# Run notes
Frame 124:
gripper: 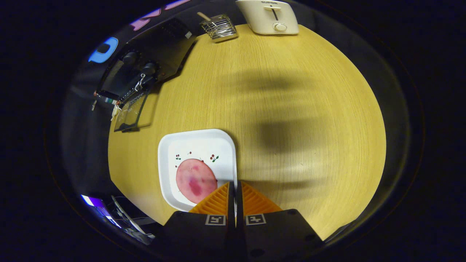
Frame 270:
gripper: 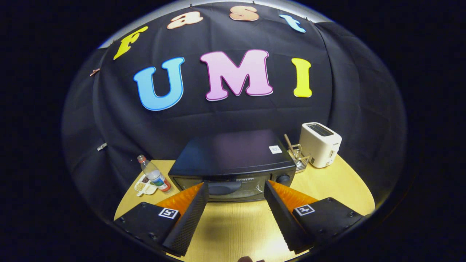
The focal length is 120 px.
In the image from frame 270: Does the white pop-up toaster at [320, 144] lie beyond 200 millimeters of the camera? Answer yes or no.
Yes
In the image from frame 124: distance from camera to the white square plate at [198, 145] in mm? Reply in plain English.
The depth is 166 millimeters.
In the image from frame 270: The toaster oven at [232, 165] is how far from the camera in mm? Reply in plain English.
Depth: 269 millimeters.
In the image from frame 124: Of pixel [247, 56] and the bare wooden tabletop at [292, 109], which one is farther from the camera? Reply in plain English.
pixel [247, 56]
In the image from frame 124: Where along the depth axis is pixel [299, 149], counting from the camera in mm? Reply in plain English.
It's 125 millimeters away.
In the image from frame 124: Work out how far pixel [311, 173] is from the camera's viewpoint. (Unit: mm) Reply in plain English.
It's 111 millimeters away.
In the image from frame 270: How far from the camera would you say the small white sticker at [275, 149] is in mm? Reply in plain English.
Maybe 312 millimeters.
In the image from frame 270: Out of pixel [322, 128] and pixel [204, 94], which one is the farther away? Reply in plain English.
Pixel [204, 94] is the farther one.
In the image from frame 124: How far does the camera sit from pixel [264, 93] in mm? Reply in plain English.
Roughly 156 millimeters from the viewpoint.
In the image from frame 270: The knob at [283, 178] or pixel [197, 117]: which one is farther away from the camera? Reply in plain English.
That's pixel [197, 117].
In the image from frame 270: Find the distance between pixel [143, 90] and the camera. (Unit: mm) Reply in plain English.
Roughly 507 millimeters.
